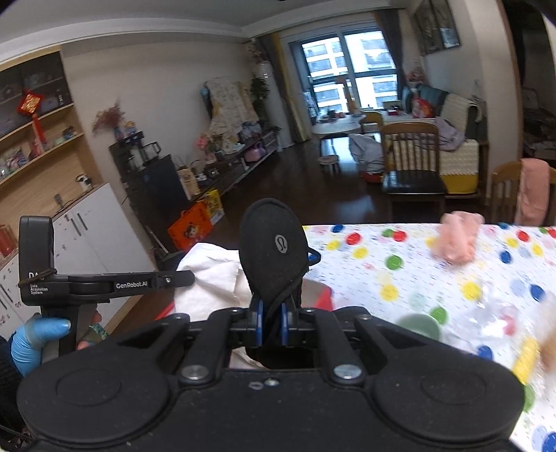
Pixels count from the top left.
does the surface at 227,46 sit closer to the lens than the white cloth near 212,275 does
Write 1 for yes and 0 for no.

0

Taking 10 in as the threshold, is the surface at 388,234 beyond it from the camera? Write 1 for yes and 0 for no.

1

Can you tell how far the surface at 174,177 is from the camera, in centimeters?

238.6 cm

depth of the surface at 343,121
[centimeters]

349.4 cm

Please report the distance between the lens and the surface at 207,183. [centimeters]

294.6 cm

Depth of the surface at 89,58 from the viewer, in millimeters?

1604 mm

